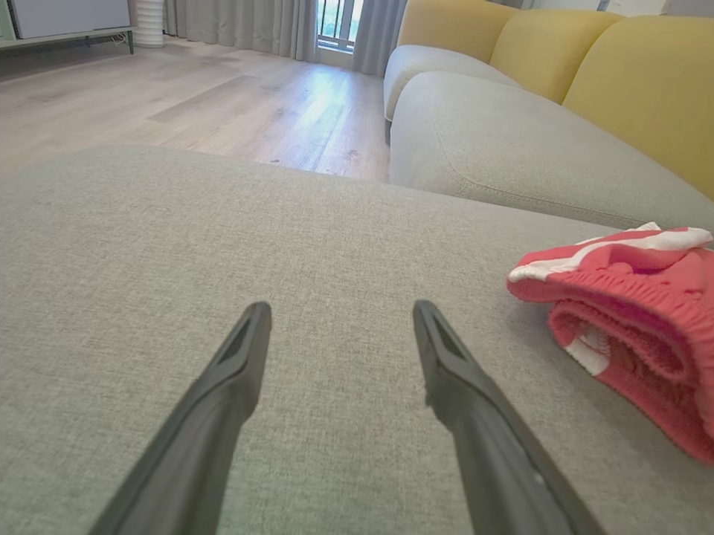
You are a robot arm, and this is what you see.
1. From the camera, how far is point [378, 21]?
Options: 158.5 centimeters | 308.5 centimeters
308.5 centimeters
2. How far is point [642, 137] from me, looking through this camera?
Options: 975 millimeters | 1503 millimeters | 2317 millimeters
975 millimeters
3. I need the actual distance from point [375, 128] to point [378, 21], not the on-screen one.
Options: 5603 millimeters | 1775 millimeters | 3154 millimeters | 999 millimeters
1775 millimeters
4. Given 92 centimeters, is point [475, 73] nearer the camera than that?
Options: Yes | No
No
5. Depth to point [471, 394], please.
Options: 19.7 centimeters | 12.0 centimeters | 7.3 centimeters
7.3 centimeters
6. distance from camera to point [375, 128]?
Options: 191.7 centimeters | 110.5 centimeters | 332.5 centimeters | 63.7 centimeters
191.7 centimeters
